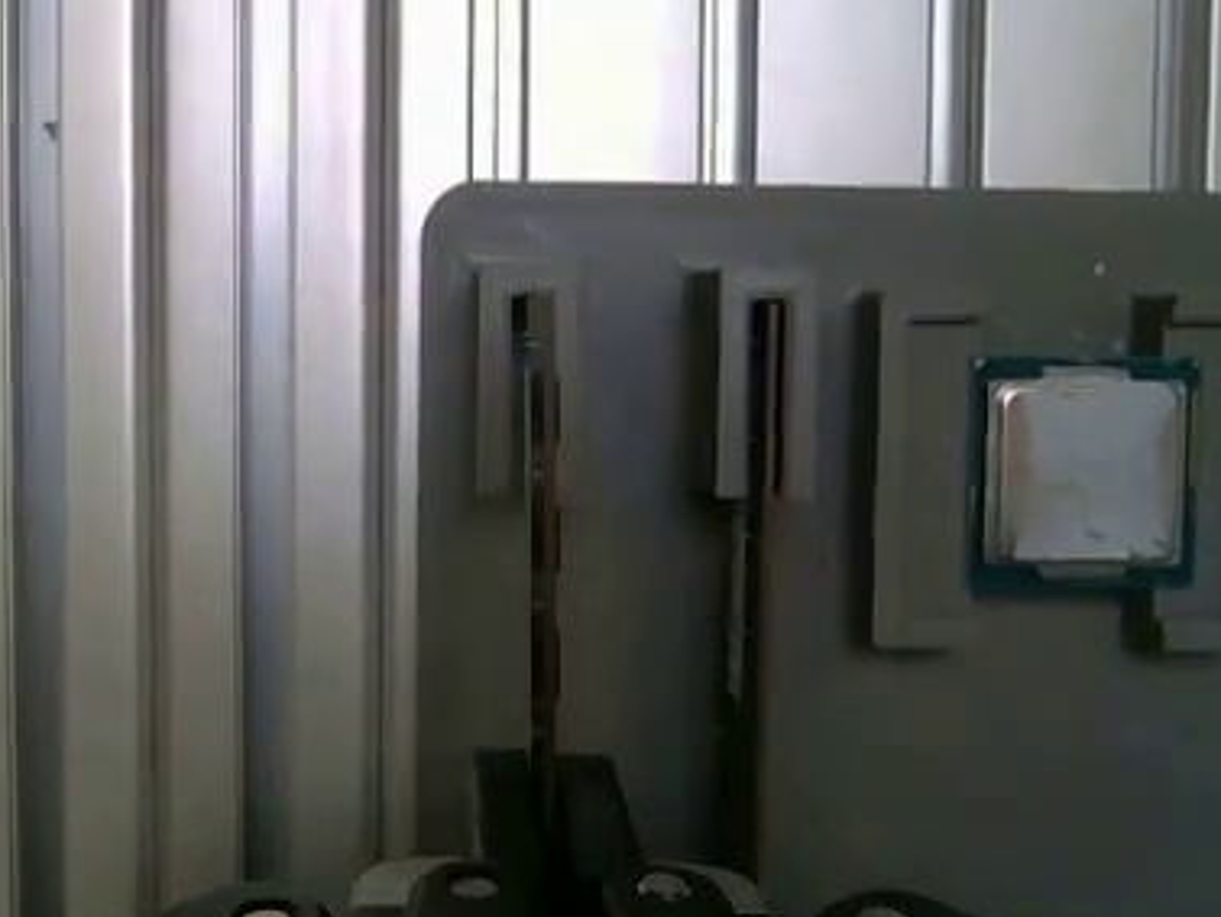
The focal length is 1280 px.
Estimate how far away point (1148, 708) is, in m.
0.214
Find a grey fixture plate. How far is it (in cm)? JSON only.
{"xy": [1128, 801], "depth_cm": 21.5}
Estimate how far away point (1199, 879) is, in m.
0.216
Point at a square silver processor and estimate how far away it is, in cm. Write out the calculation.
Position in the image: (1083, 439)
Opposite edges: (1082, 573), (1089, 369)
Size in pixels = √((1089 − 1082)² + (573 − 369)²) = 204 px
Actual size ≈ 3.2 cm
Distance from the camera = focal length × actual size / size in pixels = 1280 × 3.2 / 204 = 20.1 cm
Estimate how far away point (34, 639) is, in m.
0.221
